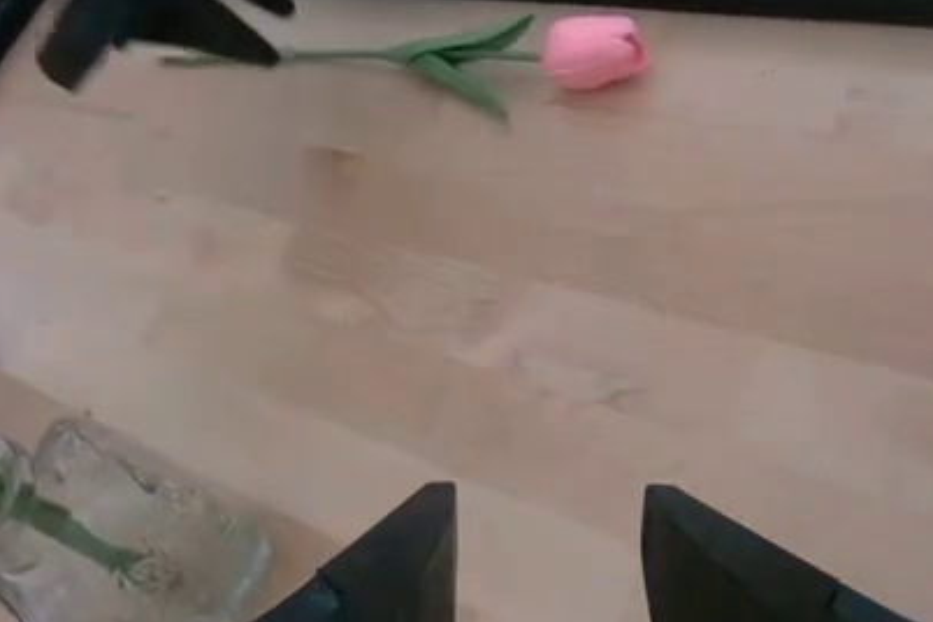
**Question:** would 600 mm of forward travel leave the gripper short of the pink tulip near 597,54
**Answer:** no

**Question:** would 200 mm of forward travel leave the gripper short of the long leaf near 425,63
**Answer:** yes

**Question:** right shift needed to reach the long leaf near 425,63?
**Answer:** no

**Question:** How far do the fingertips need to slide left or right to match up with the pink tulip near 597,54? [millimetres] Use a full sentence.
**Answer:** The left-right offset of the pink tulip near 597,54 with respect to the end effector is 42 mm to the right.

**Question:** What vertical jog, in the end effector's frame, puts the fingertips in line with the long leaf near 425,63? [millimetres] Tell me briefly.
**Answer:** It's 74 mm up.

